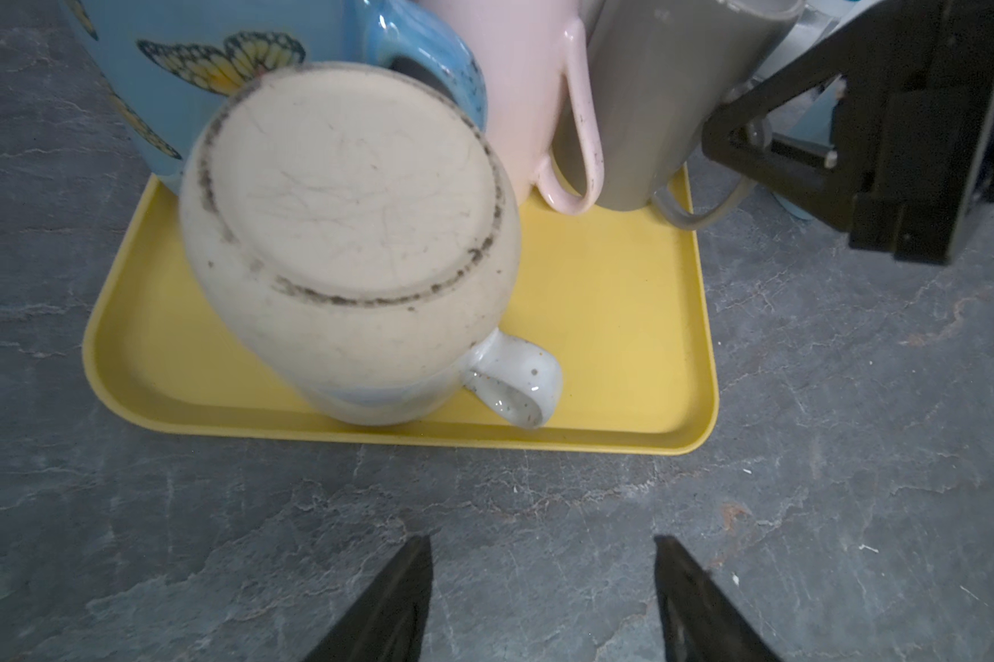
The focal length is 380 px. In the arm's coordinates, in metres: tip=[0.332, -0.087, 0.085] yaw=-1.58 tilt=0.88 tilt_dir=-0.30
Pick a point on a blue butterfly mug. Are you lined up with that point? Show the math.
Blue butterfly mug: at (176, 44)
Where the gripper would land if lowered vertically: (478, 528)
Offset right in the image: about -0.098 m
Offset up in the image: about 0.111 m
Image right, in the arm's axes = (cos(yaw), sin(yaw)) = (cos(-1.58), sin(-1.58)) = (-0.009, -1.000)
Image up, in the arm's axes = (-sin(yaw), cos(yaw)) = (1.000, -0.009)
Move = offset right * image right + offset up * image up = -0.098 * (-0.009, -1.000) + 0.111 * (1.000, -0.009) = (0.112, 0.097) m
New position = tip + move = (0.332, -0.087) + (0.112, 0.097) = (0.444, 0.010) m
Length of the move = sqrt(0.112^2 + 0.097^2) = 0.148 m
Lined up (within 0.02 m)? 0.148 >= 0.02, so no
